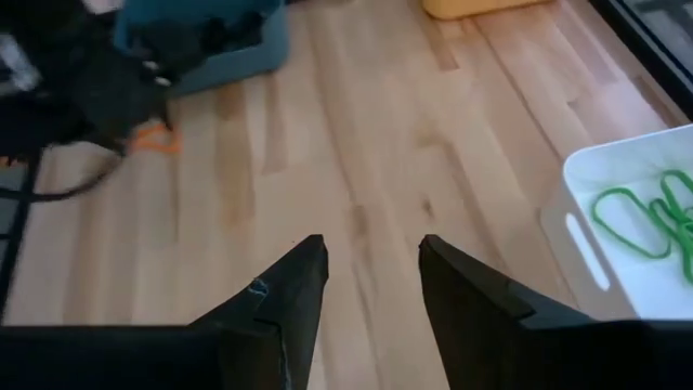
Give an estimate of the distance between point (577, 271) and point (193, 207).
A: 72.2 centimetres
B: 36.8 centimetres
B
the depth at point (629, 193)?
A: 31.3 centimetres
B: 54.4 centimetres
C: 164.6 centimetres
D: 94.6 centimetres
A
Compare point (193, 207) with point (577, 271): which one is closer to the camera?
A: point (193, 207)
B: point (577, 271)
B
What's the length of the vector from point (255, 176) to point (86, 51)?
A: 48.4 centimetres
B: 18.3 centimetres
C: 29.7 centimetres
D: 11.2 centimetres
B
What's the range from the camera to point (430, 181)?
A: 35.8 centimetres
B: 25.5 centimetres
A
